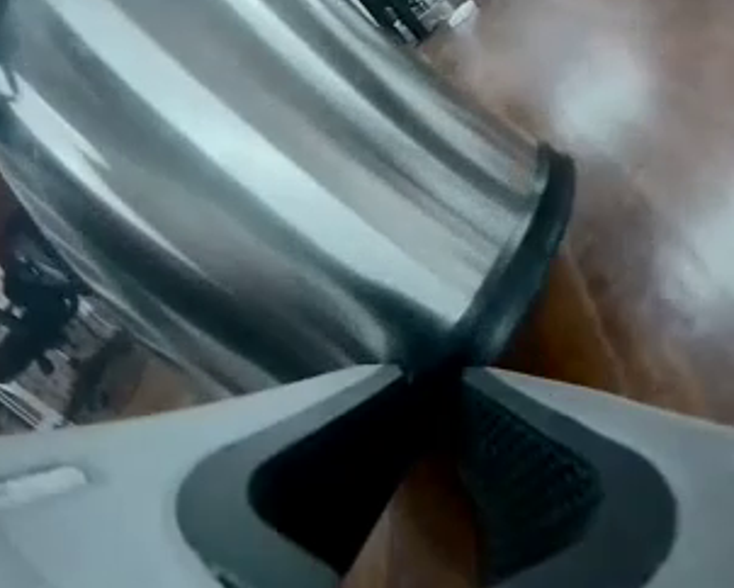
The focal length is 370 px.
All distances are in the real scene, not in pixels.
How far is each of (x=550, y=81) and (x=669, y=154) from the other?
26.6 cm

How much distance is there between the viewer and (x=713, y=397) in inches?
4.94

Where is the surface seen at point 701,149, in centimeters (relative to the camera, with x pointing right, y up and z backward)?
(23.9, 8.9, -18.1)

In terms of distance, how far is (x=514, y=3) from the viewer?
31.42 inches

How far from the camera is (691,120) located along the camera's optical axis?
7.71 inches

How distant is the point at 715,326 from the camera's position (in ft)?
0.450

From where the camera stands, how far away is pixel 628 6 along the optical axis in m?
0.343

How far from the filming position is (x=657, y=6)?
290mm

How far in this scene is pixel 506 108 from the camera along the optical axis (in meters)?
0.441

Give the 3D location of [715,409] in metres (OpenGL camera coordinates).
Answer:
(0.147, -0.063, -0.123)

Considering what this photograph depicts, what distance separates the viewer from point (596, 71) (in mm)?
325

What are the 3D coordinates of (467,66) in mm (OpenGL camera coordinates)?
(219, 508, -695)

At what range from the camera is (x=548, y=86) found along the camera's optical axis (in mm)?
390
